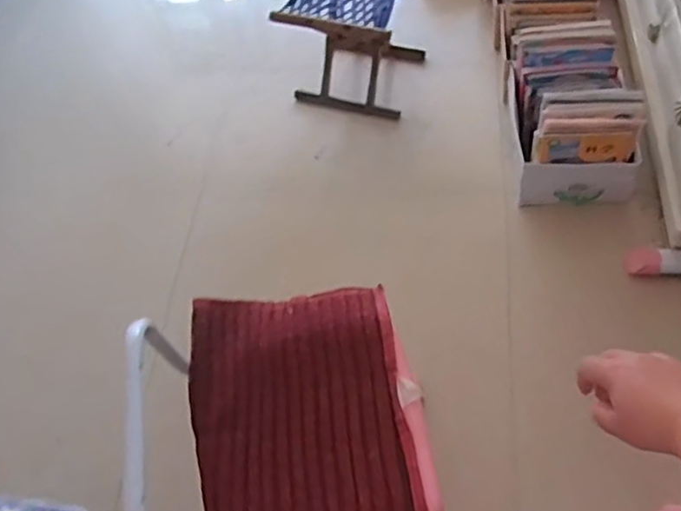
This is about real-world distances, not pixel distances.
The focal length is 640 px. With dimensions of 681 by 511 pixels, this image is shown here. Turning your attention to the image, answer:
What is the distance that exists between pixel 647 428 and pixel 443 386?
92.2 cm

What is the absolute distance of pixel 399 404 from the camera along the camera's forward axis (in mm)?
1031

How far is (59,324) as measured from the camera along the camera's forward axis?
1617mm

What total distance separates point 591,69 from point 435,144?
46.9 centimetres

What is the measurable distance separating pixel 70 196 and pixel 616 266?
4.744ft

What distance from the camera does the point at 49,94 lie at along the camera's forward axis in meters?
2.273

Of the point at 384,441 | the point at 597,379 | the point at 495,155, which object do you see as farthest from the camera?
the point at 495,155

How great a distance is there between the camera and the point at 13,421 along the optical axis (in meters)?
1.496

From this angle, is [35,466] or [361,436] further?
[35,466]

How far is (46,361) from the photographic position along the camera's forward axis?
157.3cm

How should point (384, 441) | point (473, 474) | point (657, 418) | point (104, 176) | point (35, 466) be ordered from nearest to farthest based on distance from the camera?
point (657, 418) → point (384, 441) → point (473, 474) → point (35, 466) → point (104, 176)

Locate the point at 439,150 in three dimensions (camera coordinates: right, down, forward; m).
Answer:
(0.282, -0.294, 1.756)

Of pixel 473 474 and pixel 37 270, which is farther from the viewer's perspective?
pixel 37 270

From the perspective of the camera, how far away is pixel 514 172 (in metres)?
1.614

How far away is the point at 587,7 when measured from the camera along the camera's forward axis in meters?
1.544

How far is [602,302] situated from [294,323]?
2.646ft

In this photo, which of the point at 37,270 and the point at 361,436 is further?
the point at 37,270

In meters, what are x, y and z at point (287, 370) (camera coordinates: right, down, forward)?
(-0.082, 0.190, 1.095)

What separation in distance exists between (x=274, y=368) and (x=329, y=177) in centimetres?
81.3

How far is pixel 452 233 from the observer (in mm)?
1649

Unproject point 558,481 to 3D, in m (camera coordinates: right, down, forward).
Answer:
(0.442, 0.453, 1.271)

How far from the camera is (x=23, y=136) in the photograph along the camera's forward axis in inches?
85.33

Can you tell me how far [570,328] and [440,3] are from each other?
1238 mm
